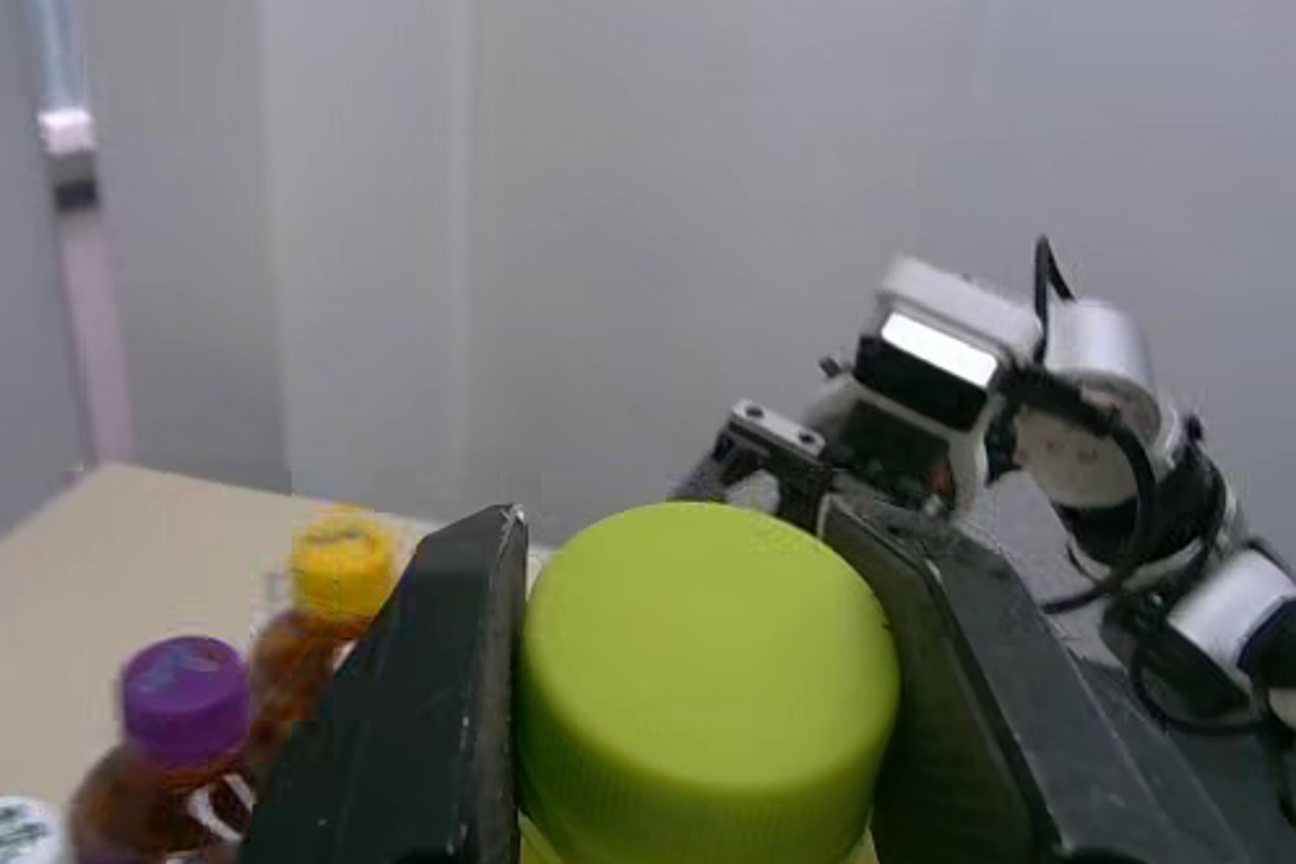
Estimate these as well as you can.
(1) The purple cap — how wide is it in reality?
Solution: I'd say 2.8 centimetres.
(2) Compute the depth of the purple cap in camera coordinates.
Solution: Maybe 24.5 centimetres.
